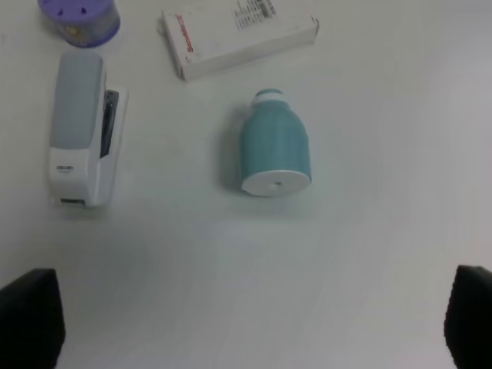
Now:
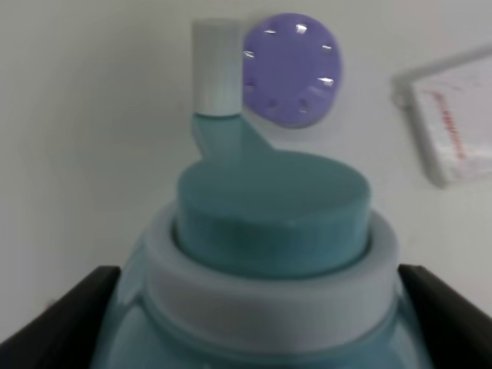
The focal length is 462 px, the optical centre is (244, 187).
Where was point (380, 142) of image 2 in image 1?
[149, 56]
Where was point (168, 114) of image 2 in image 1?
out of view
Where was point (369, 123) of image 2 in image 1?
[141, 45]
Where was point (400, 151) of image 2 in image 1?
[161, 62]
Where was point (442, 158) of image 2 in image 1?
[179, 52]
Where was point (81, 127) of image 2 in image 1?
out of view
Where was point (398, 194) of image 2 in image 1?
[159, 87]
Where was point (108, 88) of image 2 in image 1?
out of view
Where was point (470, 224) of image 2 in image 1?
[205, 103]
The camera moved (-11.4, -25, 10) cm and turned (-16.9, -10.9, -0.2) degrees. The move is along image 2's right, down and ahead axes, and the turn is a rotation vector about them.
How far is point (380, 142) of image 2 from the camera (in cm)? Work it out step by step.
Match in image 1: (149, 56)
Lens distortion: small
Without the rotation = (149, 56) rotated by (16.9, 10.9, 0.2) degrees = (233, -105)
Parallax in y = -105 - 142 = -247 px
Pixels from centre = -105 - 187 = -292 px
Depth = (focal length * move down - pixels from centre * move ahead) / parallax = (462 * (-25) - (-292) * 10) / (-247) = (-11550 - (-2920)) / (-247) = -8630 / (-247) = 34.9 cm
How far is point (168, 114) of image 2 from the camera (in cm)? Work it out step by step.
Match in image 1: out of view, so can't triangulate
Depth by eye: about 38.8 cm
